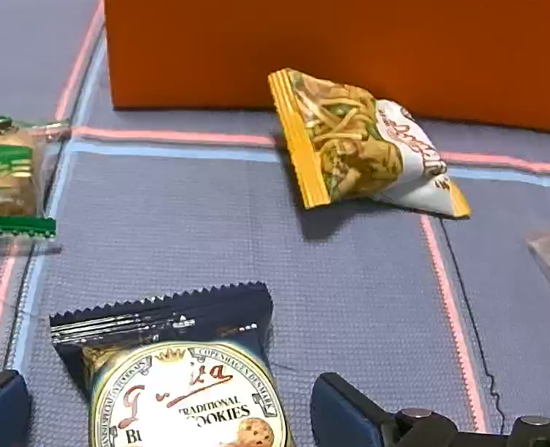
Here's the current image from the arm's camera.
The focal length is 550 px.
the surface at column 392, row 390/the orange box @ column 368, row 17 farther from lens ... The orange box @ column 368, row 17.
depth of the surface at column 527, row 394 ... 173 millimeters.
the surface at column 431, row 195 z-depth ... 221 millimeters.
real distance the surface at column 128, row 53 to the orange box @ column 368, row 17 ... 105 millimeters.
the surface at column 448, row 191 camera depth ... 223 millimeters.
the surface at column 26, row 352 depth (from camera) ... 154 millimeters.
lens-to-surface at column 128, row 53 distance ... 222 millimeters.
